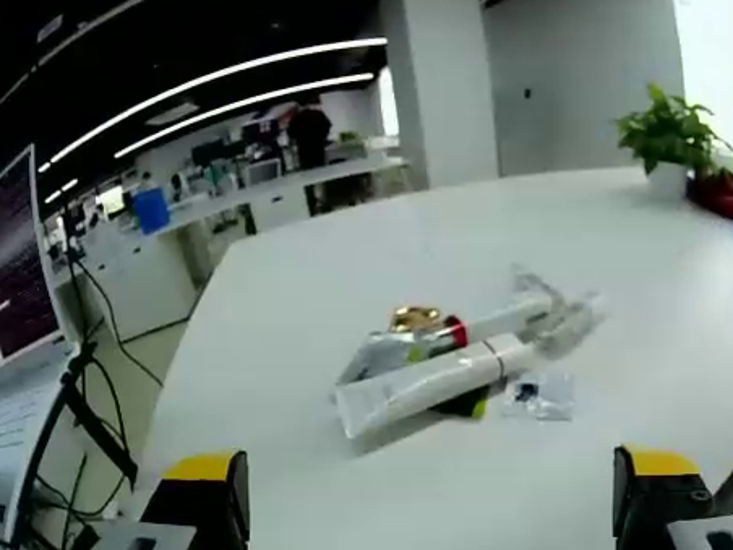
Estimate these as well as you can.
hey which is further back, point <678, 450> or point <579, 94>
point <579, 94>
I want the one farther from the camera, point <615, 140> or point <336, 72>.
point <336, 72>
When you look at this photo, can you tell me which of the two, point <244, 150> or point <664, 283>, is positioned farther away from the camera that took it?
point <244, 150>
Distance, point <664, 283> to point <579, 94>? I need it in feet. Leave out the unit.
8.9
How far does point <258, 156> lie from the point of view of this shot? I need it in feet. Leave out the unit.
15.2
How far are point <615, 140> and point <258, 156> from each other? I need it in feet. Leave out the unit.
14.4
